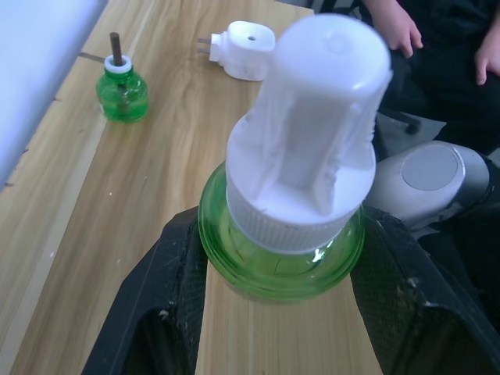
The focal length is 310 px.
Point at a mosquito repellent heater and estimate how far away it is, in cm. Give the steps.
Location: (242, 48)
Edge pixels: (229, 74), (242, 21)
Span in the image = sqrt((242 - 229)^2 + (74 - 21)^2) = 55 px
True span: about 5.1 cm
Distance = focal length * true span / span in the image = 310 * 5.1 / 55 = 28.7 cm
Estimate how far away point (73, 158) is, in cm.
24.6
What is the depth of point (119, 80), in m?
0.236
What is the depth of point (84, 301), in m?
0.200
